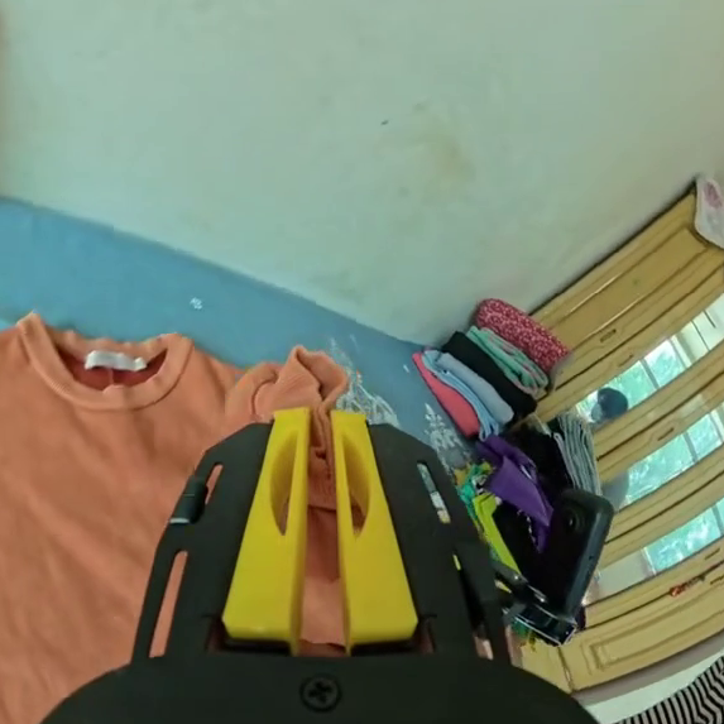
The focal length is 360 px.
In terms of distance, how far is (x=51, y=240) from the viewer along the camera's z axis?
0.433 metres

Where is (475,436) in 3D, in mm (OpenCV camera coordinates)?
(481, 297, 1433)

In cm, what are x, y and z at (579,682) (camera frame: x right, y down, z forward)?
(137.7, 176.6, 129.8)

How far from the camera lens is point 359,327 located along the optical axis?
1242mm

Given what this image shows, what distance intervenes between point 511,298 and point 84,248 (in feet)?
5.572

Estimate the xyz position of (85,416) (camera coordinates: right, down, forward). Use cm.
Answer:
(-32.4, 5.2, 33.3)

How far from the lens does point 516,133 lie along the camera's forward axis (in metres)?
0.854

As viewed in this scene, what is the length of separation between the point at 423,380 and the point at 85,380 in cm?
123.0

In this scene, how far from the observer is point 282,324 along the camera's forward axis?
84.5cm

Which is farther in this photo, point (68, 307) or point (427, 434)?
point (427, 434)

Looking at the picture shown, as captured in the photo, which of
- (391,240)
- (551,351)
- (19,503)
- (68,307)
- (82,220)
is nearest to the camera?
(19,503)

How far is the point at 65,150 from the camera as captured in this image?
1.373ft

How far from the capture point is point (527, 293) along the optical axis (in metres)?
1.731

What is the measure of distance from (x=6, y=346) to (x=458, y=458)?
1263mm

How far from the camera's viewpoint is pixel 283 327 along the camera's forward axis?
0.841 meters

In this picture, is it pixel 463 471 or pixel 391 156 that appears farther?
pixel 463 471

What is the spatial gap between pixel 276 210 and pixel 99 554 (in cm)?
74.3

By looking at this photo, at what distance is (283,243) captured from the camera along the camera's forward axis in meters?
0.852

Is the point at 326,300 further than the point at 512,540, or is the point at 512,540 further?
the point at 326,300

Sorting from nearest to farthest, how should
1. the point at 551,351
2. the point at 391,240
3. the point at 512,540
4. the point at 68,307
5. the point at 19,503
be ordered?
the point at 19,503
the point at 68,307
the point at 512,540
the point at 391,240
the point at 551,351

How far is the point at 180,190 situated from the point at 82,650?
0.744 meters

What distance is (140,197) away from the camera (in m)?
0.572

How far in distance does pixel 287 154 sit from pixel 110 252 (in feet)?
1.294
